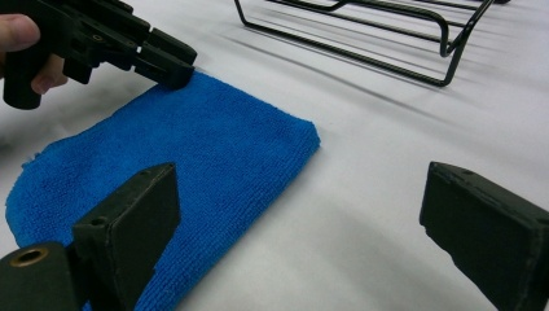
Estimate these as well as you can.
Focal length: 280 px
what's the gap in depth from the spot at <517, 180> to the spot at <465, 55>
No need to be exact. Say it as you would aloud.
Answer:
Two inches
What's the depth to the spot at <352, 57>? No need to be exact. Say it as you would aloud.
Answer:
Nine inches
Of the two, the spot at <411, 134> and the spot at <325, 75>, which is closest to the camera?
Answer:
The spot at <411, 134>
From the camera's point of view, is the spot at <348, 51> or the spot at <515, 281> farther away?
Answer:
The spot at <348, 51>
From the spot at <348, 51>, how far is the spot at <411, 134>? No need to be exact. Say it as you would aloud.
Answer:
Four inches
